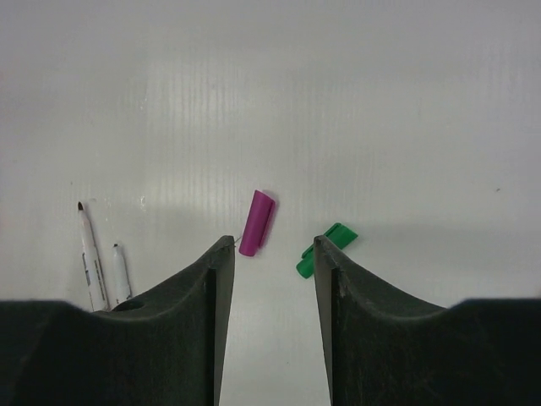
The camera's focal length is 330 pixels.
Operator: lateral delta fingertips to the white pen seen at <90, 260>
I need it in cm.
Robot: Left by 13.6cm
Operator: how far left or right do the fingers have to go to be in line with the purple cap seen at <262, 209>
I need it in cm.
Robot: Left by 0.7cm
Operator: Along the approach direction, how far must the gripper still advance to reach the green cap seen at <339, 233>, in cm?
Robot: 3.0cm
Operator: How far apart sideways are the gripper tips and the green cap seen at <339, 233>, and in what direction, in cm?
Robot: Right by 3.9cm
